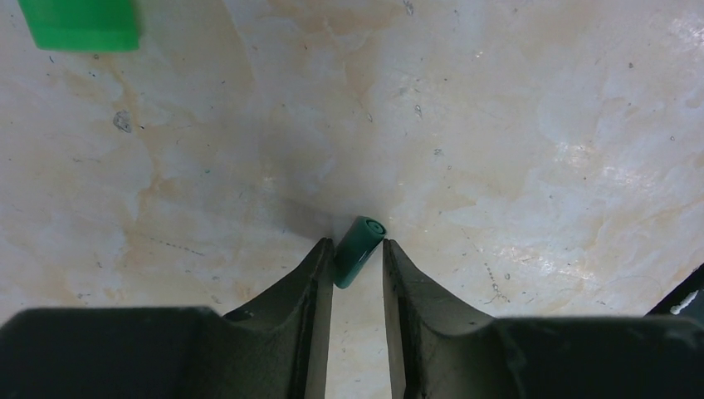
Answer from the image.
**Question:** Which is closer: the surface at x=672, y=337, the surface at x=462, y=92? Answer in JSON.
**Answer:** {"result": "surface at x=672, y=337"}

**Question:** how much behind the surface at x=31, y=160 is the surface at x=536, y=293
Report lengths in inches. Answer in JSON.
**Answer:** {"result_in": 2.2}

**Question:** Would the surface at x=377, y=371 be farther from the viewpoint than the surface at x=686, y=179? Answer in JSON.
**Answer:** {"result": true}

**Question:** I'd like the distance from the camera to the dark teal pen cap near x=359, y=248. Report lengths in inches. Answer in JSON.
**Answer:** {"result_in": 5.6}

